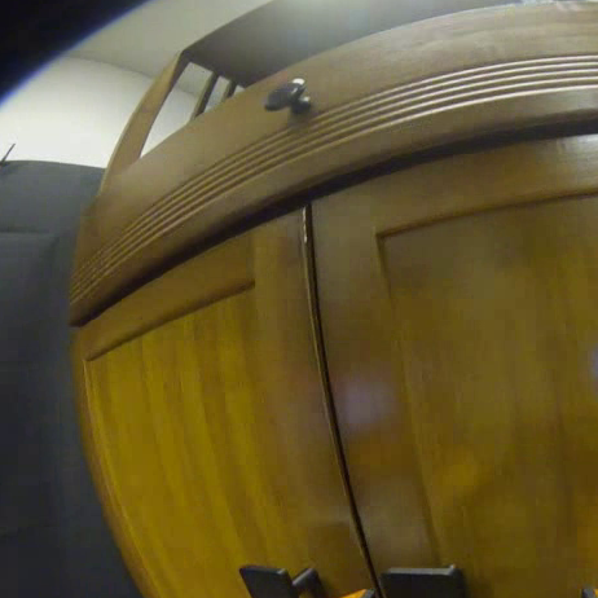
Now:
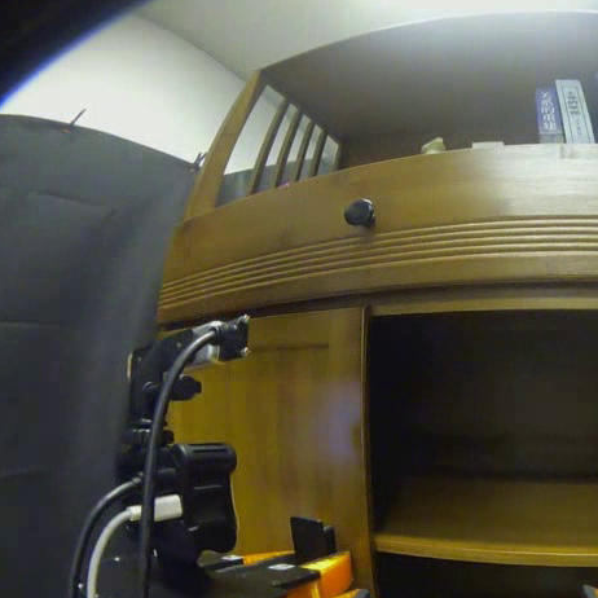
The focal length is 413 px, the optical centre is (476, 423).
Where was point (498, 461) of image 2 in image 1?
hidden
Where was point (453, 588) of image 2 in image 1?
hidden
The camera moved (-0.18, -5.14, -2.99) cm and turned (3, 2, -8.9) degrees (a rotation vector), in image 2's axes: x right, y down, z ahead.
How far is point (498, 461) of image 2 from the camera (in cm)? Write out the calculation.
Match in image 1: hidden, so can't triangulate
Depth by eye ≈ 64.9 cm
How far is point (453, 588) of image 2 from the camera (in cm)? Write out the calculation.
Match in image 1: hidden, so can't triangulate
Depth by eye ≈ 70.4 cm
